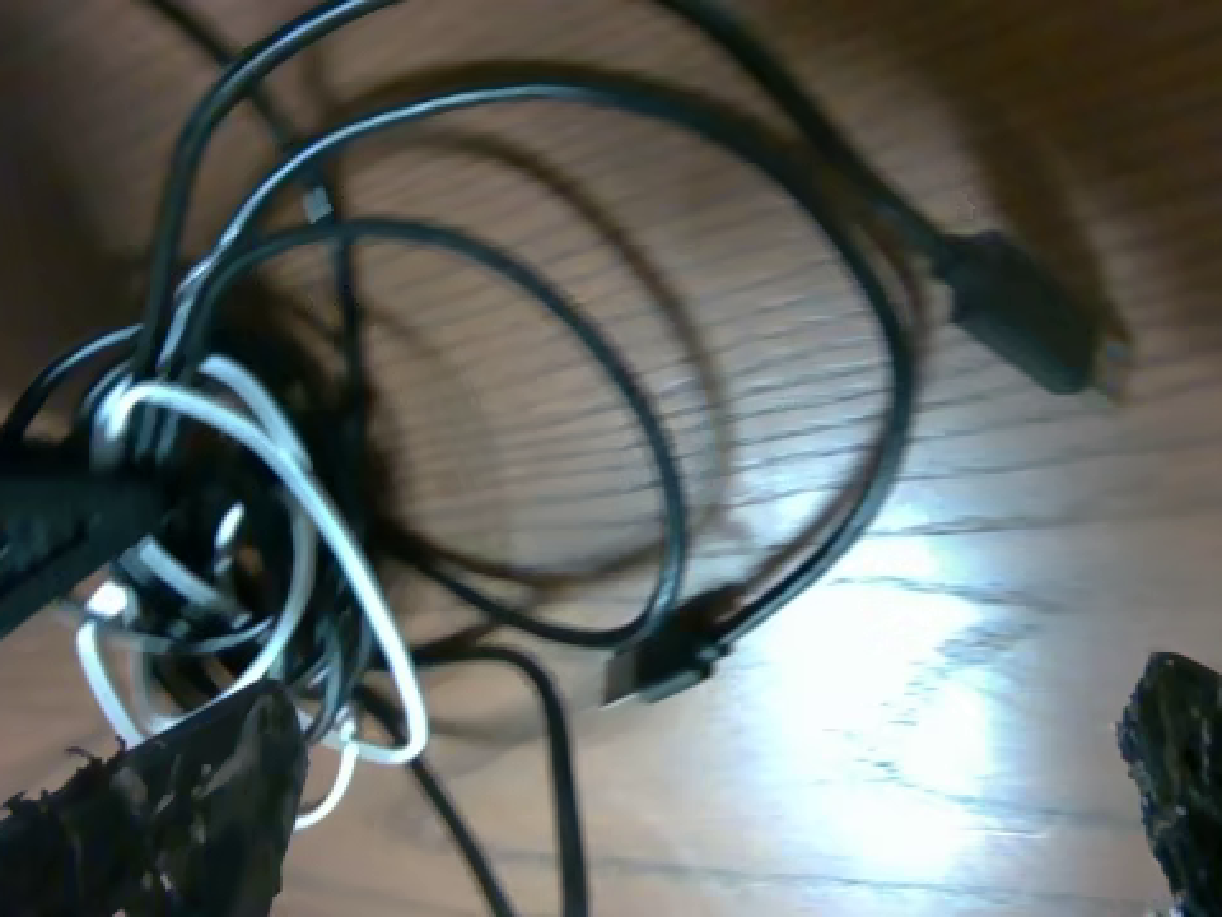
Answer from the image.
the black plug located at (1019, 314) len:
0.038m
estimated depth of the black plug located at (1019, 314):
0.141m
